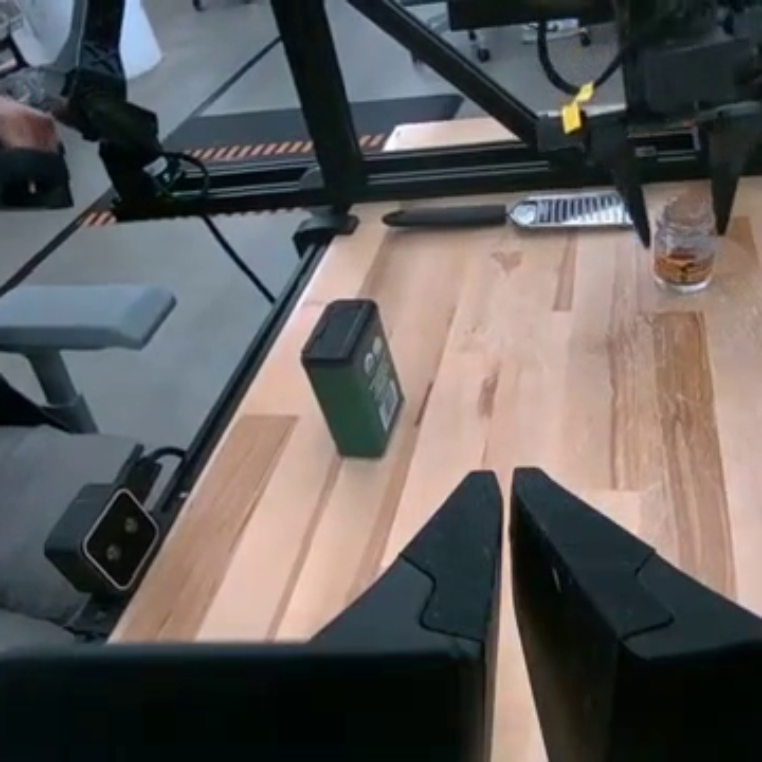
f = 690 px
In the approach direction, what's the distance between the fingertips and the jar?
Options: 21.0 cm | 6.1 cm | 39.0 cm | 11.4 cm
39.0 cm
Relative to where the hand is now, is the jar left or right?
Options: left | right
right
